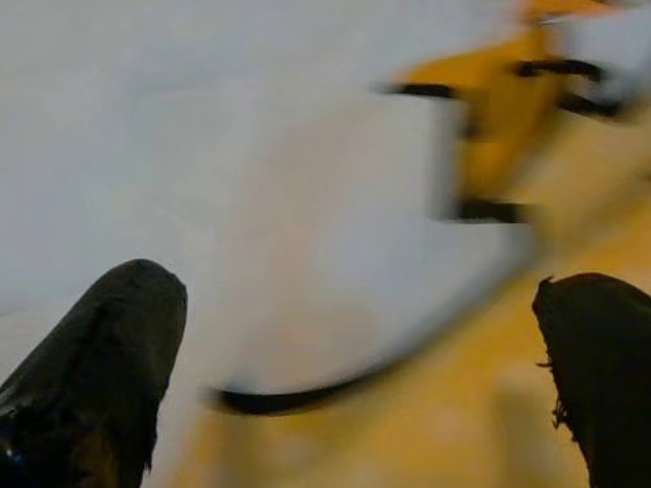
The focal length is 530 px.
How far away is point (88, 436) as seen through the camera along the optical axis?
2.47 inches

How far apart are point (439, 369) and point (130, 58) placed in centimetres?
19.8

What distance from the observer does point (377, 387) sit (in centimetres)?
15.7

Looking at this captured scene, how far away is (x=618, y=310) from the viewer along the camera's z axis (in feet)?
0.279

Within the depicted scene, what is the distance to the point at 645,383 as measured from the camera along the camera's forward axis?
73 millimetres

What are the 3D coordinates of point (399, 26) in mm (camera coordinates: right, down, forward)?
(37, -110, 270)

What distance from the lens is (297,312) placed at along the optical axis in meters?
0.156

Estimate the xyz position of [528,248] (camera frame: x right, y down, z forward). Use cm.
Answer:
(6.0, 0.1, 16.0)

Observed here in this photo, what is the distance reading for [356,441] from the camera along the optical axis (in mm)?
154

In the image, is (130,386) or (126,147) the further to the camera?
(126,147)

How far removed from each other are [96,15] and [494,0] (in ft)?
0.669

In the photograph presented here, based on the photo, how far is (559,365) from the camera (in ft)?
0.314

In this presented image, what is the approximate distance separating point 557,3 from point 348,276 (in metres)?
0.210

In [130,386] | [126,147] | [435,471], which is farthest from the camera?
[126,147]

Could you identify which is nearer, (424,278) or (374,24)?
(424,278)

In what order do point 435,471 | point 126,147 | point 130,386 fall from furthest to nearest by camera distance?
point 126,147
point 435,471
point 130,386

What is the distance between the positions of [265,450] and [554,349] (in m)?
0.091

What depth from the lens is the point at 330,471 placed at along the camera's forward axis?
5.94 inches

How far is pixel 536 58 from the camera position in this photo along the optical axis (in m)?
0.170

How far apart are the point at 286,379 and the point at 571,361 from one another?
0.270 feet

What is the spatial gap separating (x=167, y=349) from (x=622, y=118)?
0.512 ft

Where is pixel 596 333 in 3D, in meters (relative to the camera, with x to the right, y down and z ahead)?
(0.043, 0.014, 0.085)
